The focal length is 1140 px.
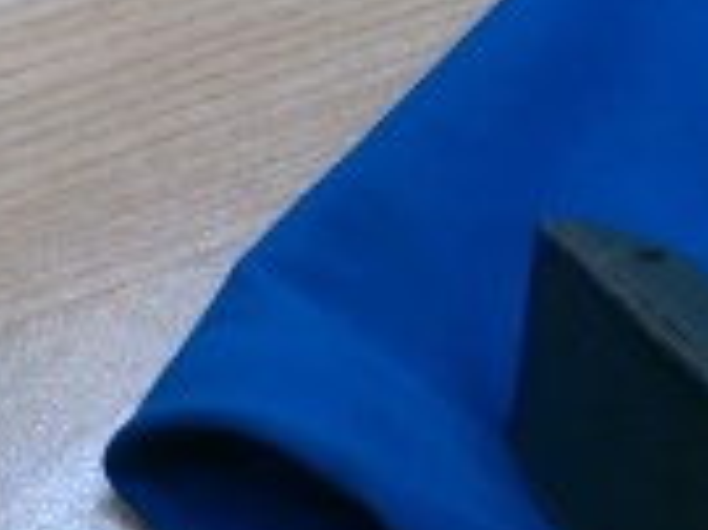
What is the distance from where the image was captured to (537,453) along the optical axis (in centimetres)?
9.4

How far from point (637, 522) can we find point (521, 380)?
0.018 metres

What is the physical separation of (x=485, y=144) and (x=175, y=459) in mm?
42

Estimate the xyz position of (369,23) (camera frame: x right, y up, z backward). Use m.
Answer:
(0.001, 0.029, -0.139)

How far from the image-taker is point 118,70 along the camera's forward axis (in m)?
0.129

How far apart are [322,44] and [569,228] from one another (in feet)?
0.169

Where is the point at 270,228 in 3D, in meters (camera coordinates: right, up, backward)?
(-0.009, 0.004, -0.120)

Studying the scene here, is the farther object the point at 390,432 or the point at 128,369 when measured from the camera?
the point at 128,369

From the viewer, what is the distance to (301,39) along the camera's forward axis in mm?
136

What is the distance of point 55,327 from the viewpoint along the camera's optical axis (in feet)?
0.365

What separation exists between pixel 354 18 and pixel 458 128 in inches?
1.26

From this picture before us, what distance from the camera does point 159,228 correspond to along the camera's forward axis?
11.9 cm

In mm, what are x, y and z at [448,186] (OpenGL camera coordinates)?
(8, 7, -108)

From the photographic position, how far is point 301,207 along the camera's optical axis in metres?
0.113

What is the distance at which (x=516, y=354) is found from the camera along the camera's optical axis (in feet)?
0.335

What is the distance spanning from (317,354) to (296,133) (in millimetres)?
41

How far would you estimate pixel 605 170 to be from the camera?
11.6 cm

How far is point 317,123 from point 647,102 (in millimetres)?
35

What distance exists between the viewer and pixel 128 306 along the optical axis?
0.374 ft
